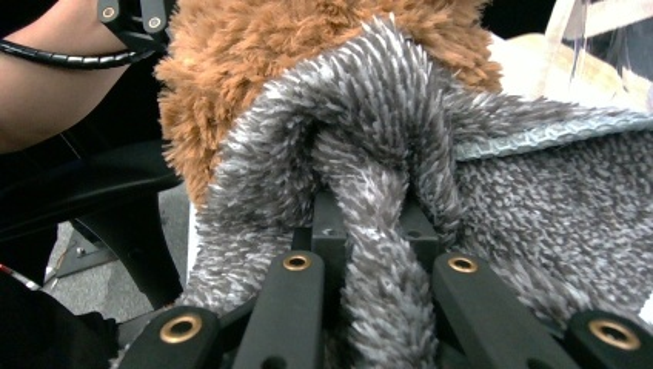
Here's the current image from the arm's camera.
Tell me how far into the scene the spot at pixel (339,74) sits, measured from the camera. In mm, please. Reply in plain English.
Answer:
The spot at pixel (339,74) lies at roughly 78 mm from the camera.
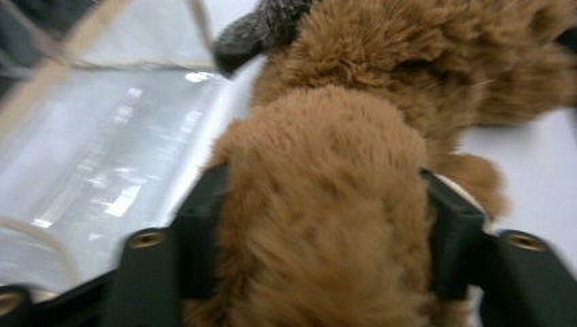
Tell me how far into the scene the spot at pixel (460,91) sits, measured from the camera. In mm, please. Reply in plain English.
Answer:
The spot at pixel (460,91) lies at roughly 153 mm from the camera.
